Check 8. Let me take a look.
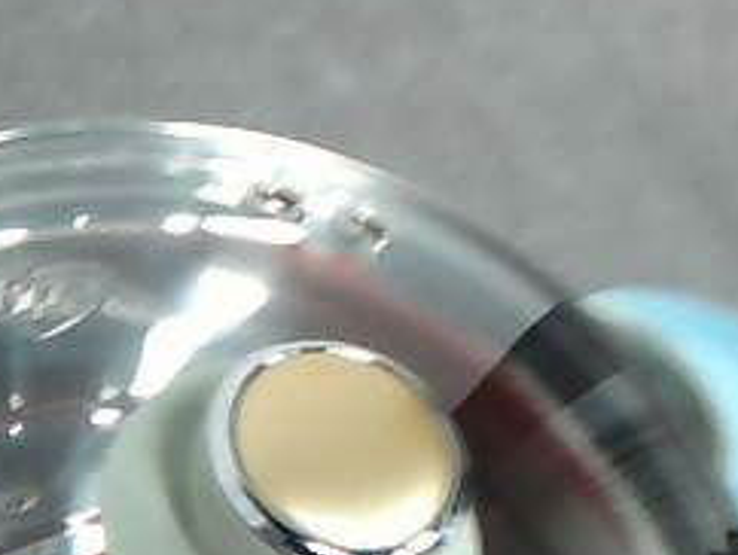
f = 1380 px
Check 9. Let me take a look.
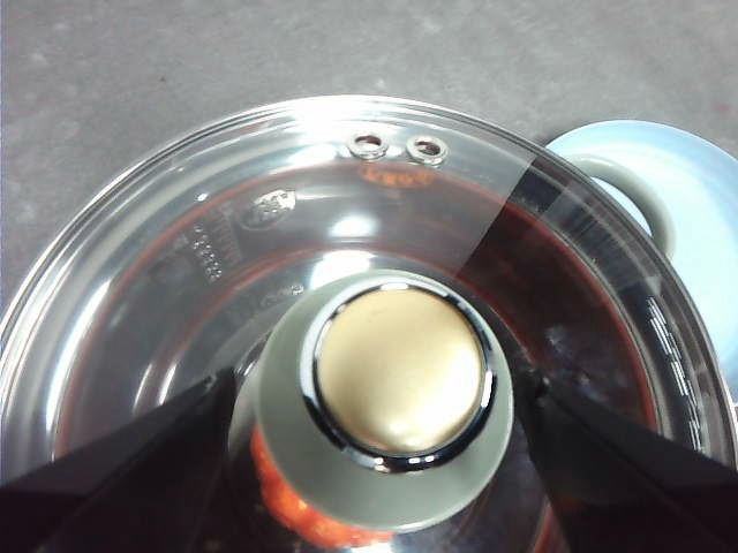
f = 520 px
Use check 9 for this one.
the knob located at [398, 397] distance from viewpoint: 11.5 centimeters
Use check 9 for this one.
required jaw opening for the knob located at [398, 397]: 3.7 centimeters
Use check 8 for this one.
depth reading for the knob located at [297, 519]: 21.6 centimeters
